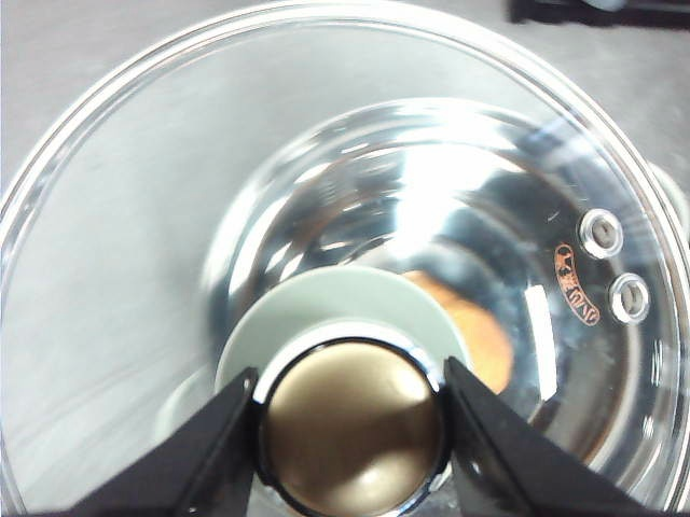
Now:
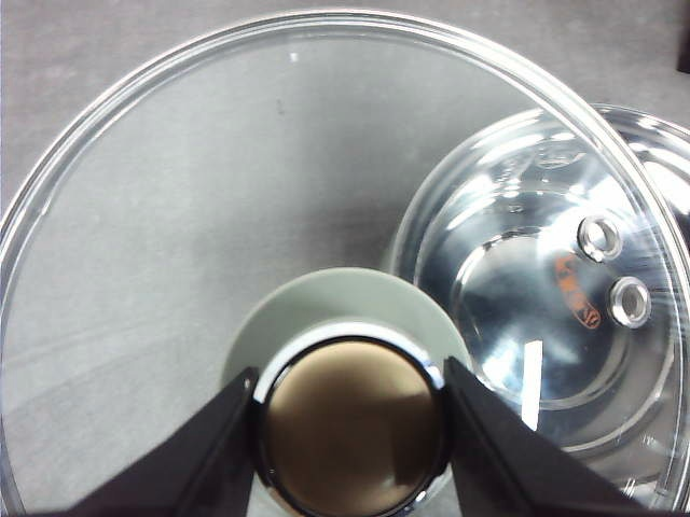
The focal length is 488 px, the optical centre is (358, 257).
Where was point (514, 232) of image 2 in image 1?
[363, 247]
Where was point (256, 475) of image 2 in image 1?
on the gripper
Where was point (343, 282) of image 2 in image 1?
moved
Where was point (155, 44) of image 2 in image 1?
out of view
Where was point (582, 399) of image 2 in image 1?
hidden
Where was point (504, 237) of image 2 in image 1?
[354, 255]
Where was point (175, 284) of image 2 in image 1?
[16, 387]
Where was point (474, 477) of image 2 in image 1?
on the gripper
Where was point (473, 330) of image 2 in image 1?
hidden
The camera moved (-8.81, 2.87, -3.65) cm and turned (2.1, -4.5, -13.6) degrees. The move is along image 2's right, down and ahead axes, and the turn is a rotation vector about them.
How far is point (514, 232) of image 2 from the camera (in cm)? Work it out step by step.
Same point in image 1: (363, 247)
Lens distortion: small
With the camera's turn undone = (363, 247) rotated by (-2.1, 4.5, 13.6) degrees = (401, 271)
Disparity in x = 401 - 514 = -113 px
Pixels from centre = 401 - 358 = 43 px
Depth = (focal length · move right - pixels from centre · move ahead) / disparity = (488 · (-8.81) - 43 · (-3.65)) / (-113) = (-4299.28 - (-156.95)) / (-113) = -4142.33 / (-113) = 36.7 cm
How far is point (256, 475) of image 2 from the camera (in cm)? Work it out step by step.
Same point in image 1: it moves with the camera, so can't triangulate
Estimated depth ≈ 7.6 cm
